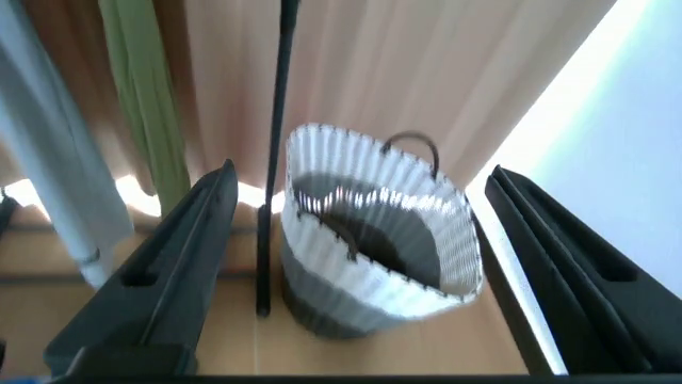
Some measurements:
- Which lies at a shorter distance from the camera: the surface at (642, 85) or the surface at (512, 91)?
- the surface at (642, 85)
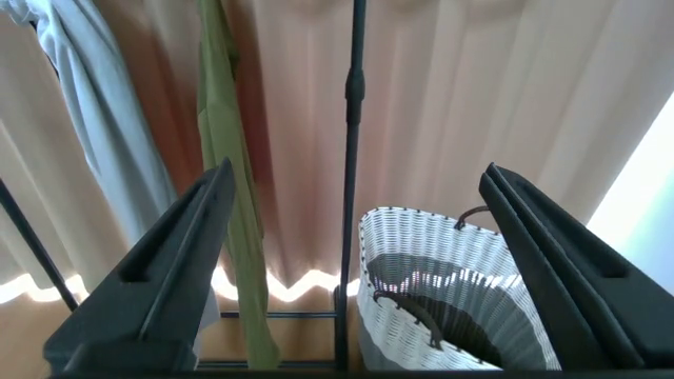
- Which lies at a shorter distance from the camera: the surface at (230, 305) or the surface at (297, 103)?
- the surface at (297, 103)
